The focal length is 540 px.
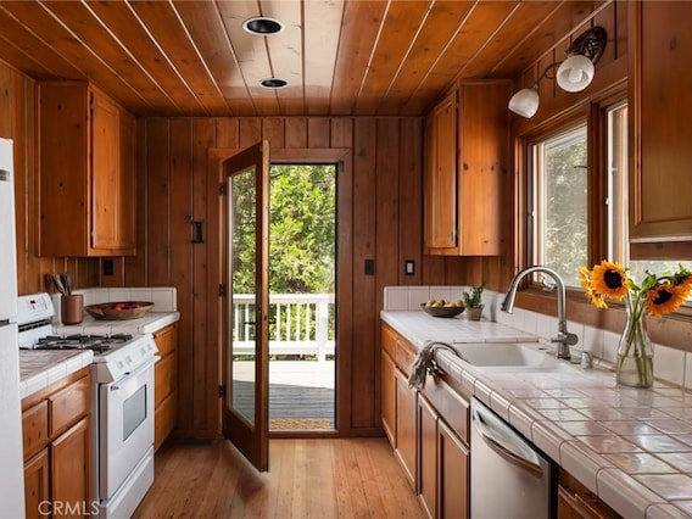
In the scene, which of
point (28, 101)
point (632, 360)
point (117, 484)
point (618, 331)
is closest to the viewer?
point (632, 360)

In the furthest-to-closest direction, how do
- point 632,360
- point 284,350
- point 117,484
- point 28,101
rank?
1. point 284,350
2. point 28,101
3. point 117,484
4. point 632,360

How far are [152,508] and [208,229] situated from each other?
185 cm

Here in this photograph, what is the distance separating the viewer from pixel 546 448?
1.27 meters

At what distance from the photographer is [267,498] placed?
9.63 feet

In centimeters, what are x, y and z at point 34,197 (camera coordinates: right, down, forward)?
(-177, -35, 300)

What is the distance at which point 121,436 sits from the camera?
2.52 meters

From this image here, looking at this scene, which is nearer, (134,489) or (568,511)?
(568,511)

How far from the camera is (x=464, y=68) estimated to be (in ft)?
9.45

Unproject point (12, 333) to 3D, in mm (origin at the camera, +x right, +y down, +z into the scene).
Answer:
(-964, 213, 1525)

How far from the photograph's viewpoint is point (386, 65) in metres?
2.80

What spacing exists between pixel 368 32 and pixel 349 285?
193cm

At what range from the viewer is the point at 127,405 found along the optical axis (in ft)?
8.59

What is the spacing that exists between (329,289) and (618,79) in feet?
17.9

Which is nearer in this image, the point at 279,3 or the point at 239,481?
the point at 279,3

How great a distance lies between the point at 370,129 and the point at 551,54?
1532 millimetres

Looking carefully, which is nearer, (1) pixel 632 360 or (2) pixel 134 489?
(1) pixel 632 360

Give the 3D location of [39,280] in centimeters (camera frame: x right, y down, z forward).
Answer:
(-174, 12, 300)

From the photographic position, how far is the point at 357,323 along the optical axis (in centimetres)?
390

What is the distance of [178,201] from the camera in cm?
385

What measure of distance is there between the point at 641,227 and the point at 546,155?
1.58 m

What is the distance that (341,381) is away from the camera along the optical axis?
3.91 metres

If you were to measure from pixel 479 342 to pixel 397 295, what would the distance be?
1406 mm
